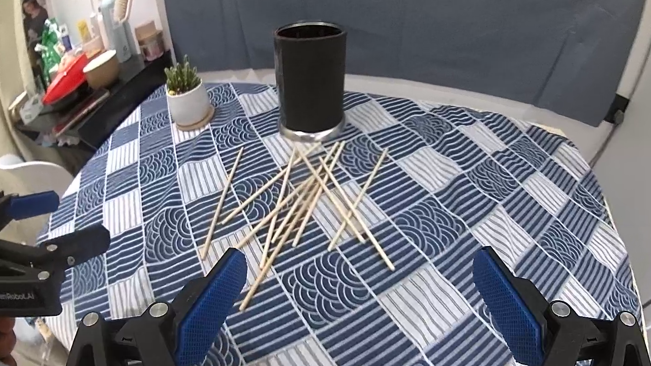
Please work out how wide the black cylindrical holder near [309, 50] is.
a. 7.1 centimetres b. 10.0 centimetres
b.
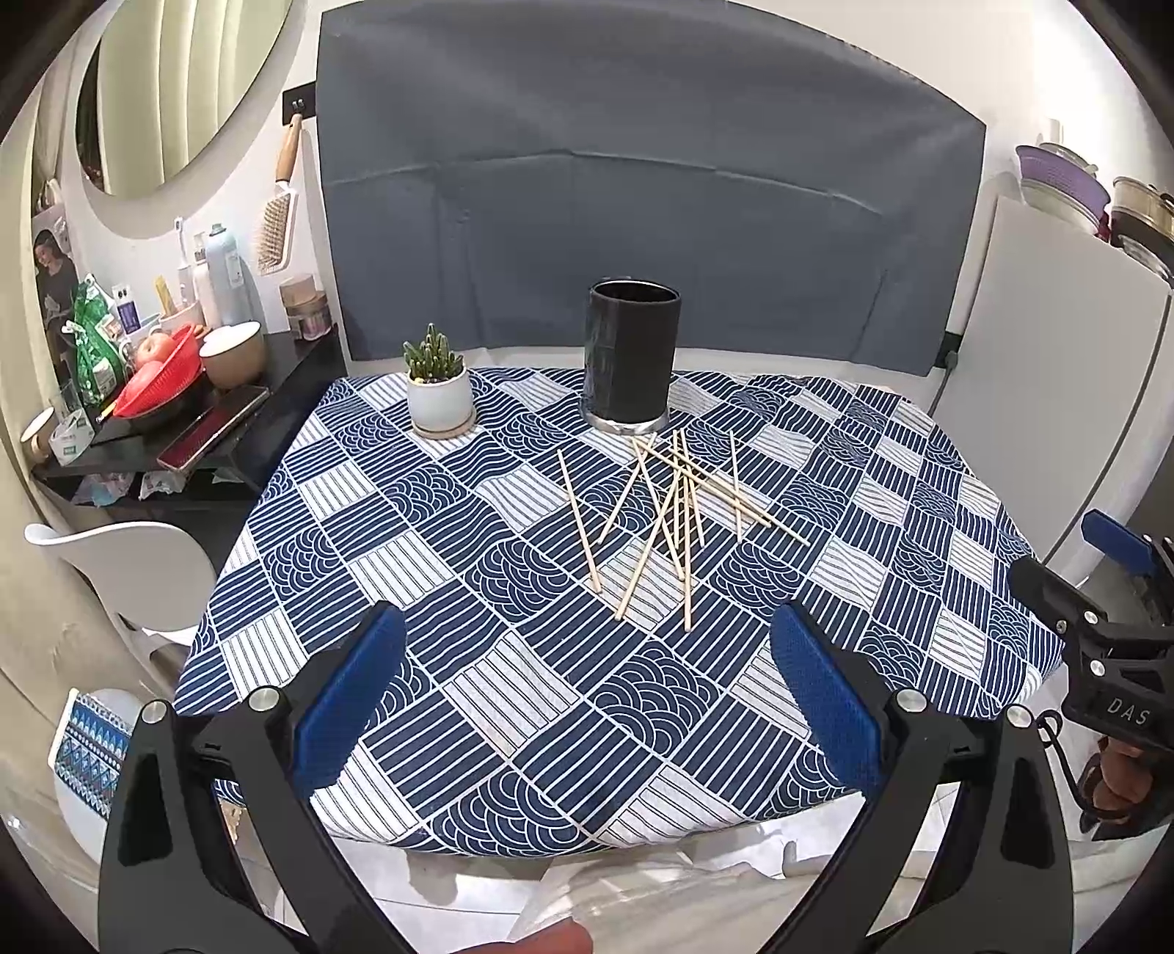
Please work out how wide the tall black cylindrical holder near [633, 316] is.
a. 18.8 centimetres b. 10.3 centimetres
b.
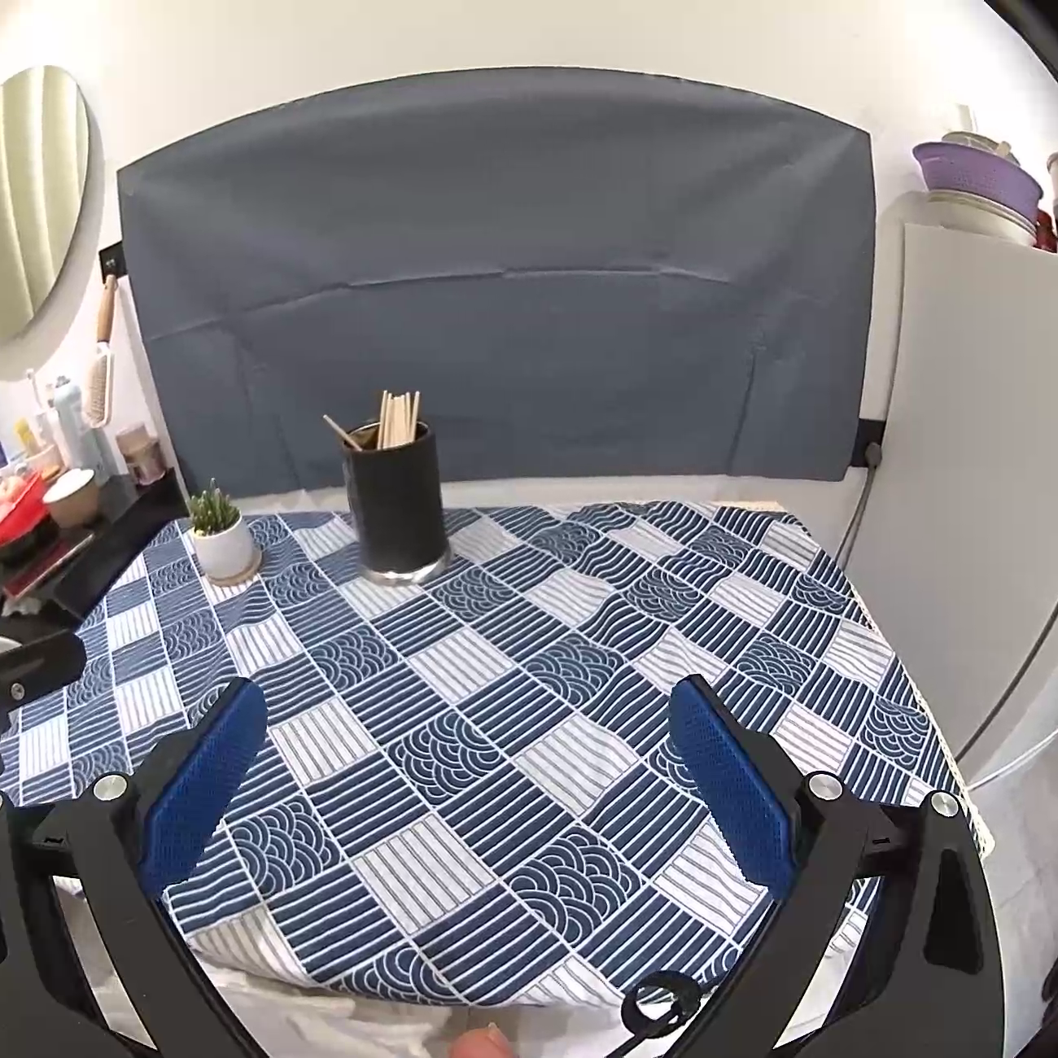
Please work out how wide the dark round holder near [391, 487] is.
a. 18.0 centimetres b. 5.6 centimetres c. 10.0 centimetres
c.
